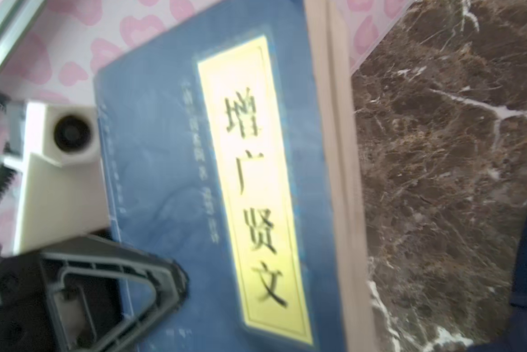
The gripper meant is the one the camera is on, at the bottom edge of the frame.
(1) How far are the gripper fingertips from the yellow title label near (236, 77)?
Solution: 80 mm
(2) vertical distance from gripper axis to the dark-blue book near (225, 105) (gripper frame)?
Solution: up 61 mm
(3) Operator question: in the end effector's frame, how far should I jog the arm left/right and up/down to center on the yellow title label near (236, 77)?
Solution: left 15 mm, up 70 mm
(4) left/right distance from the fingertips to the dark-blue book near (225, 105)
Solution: left 20 mm
